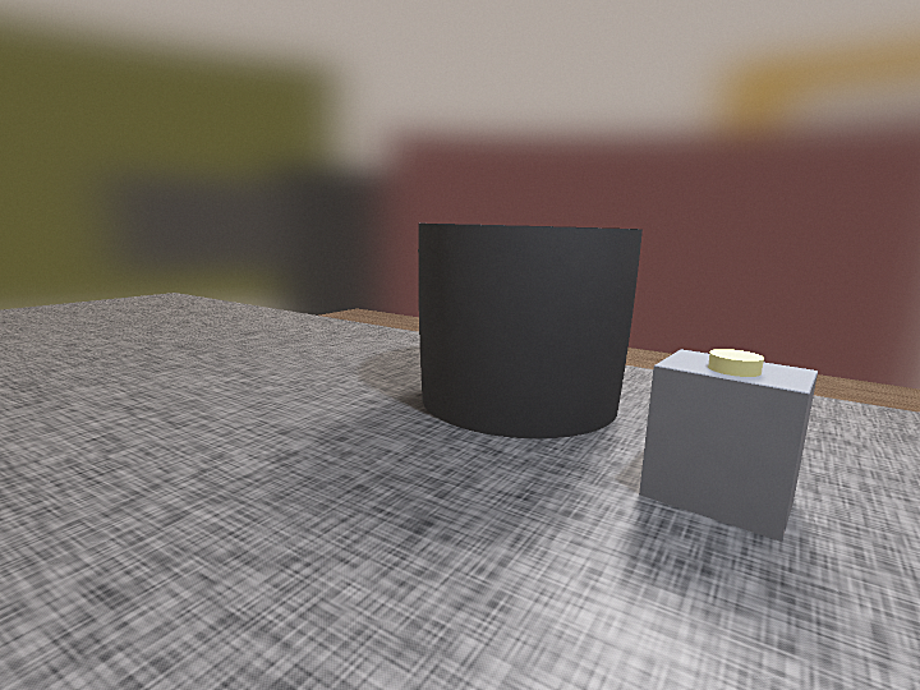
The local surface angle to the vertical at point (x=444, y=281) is 1°.
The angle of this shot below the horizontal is 13°.
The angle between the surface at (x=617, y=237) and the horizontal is 90°.
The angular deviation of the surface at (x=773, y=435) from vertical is 0°.
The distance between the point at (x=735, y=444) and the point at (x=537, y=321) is 13.9cm.
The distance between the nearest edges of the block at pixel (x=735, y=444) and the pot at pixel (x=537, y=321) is 5.9cm.
